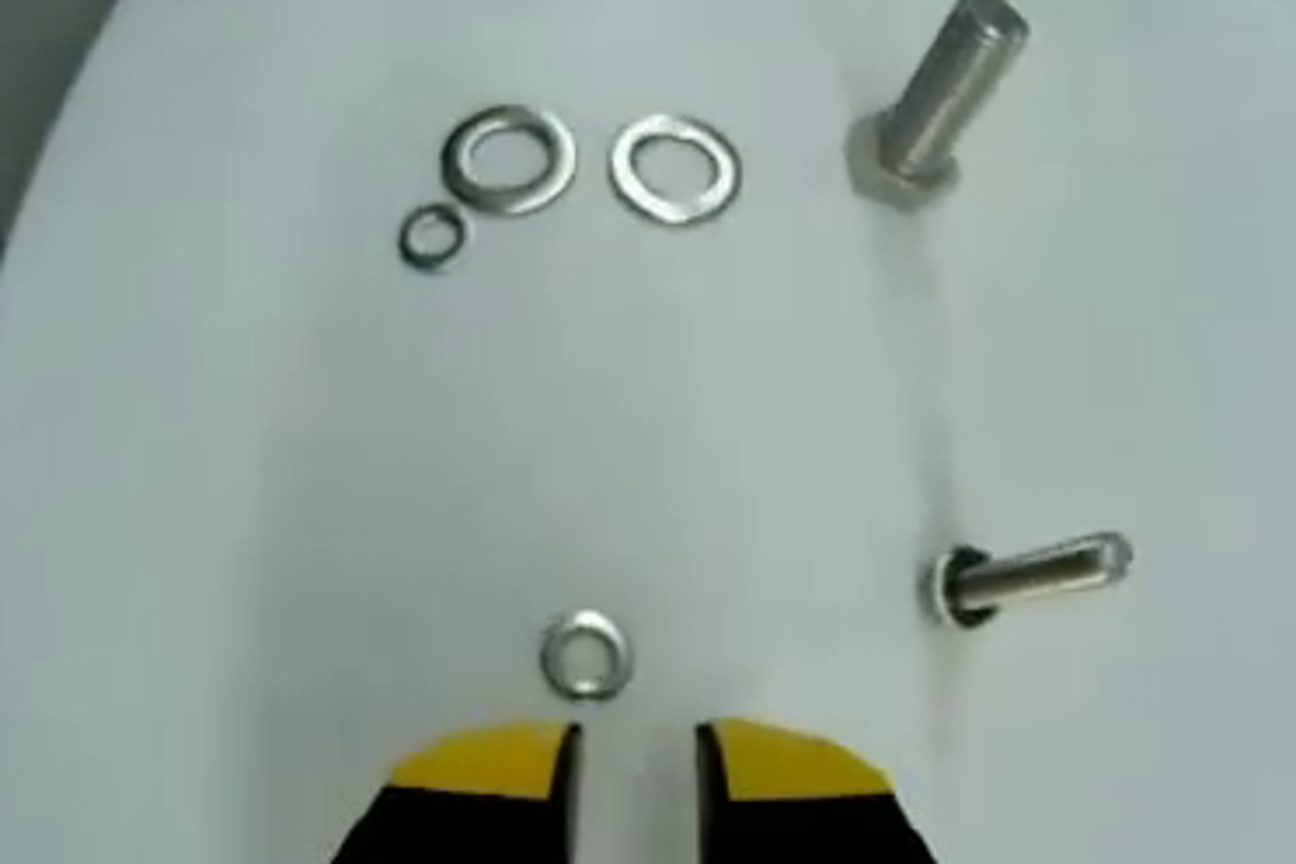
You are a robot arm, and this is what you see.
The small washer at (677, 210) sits 0.184m from the camera.
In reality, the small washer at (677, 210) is 0.035m wide.
